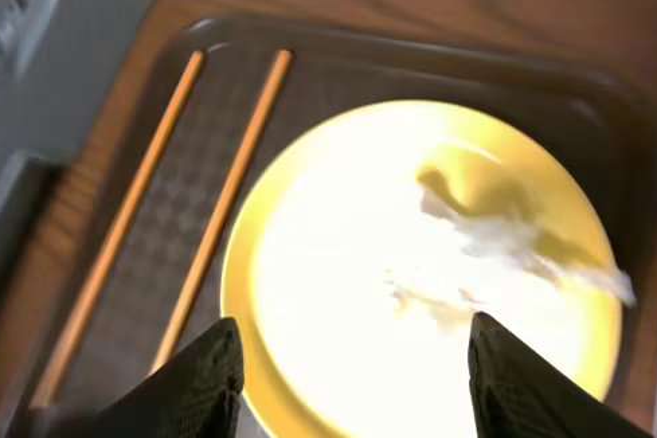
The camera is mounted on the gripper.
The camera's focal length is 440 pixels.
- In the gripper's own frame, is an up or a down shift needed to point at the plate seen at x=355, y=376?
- Move the gripper down.
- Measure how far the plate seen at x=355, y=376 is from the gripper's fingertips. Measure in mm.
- Close to 134 millimeters.
